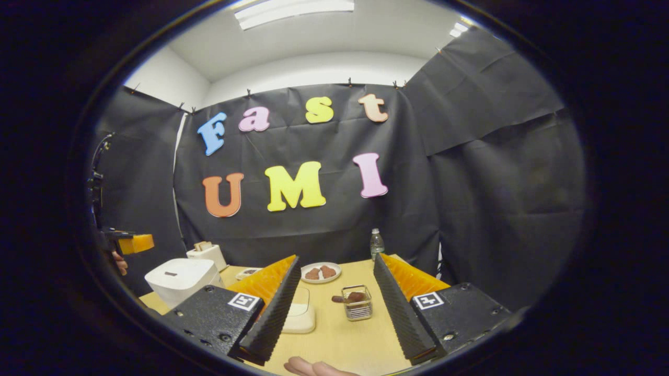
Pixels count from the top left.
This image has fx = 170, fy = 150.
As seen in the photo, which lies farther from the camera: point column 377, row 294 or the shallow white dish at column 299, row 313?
point column 377, row 294
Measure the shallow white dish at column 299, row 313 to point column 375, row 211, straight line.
about 742 millimetres
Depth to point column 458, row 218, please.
about 755 millimetres
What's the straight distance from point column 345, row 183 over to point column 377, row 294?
about 694 millimetres
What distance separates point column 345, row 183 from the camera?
about 968 millimetres
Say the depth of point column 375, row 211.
about 956 millimetres
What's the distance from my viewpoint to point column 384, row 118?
about 1018 millimetres
